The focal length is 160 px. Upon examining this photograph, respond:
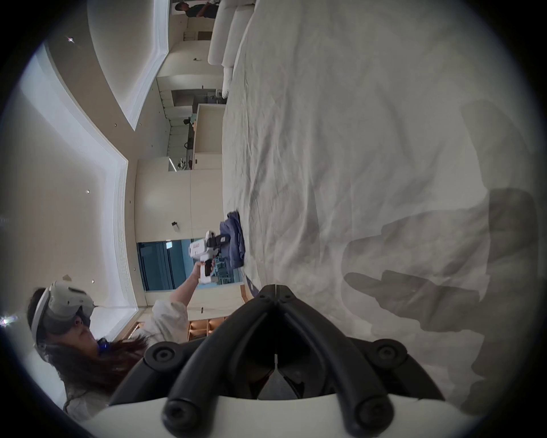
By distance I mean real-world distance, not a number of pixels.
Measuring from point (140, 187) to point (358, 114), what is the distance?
4.117 meters

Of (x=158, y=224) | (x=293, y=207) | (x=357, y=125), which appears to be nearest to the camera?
(x=357, y=125)

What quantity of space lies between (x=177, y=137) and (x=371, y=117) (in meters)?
7.468

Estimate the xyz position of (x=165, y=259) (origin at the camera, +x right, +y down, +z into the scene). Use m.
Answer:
(-2.649, 0.988, 3.335)

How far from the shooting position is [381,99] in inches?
2.75

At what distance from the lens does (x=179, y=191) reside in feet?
10.341

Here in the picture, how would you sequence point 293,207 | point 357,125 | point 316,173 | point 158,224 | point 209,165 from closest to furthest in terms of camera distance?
point 357,125 < point 316,173 < point 293,207 < point 158,224 < point 209,165

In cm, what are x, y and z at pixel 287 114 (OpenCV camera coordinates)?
(1.9, -13.8, 18.4)

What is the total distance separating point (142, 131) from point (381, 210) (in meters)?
4.803

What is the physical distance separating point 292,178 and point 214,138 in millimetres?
4345

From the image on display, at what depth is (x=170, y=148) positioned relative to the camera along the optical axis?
5.302m

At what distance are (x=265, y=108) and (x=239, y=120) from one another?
0.890 feet

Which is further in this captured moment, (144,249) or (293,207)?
(144,249)

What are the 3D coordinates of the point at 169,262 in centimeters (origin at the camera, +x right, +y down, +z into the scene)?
(-255.1, 105.0, 336.6)

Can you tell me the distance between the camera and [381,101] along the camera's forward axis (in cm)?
7.1

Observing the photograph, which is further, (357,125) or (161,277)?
(161,277)

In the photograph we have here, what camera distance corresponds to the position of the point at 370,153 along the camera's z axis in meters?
0.091

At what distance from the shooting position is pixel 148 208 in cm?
285.4

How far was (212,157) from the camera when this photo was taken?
350.1cm

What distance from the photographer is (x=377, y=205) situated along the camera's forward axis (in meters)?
0.093

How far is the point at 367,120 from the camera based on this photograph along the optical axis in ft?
0.281

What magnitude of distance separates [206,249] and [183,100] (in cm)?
616.8

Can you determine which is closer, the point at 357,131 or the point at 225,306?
the point at 357,131
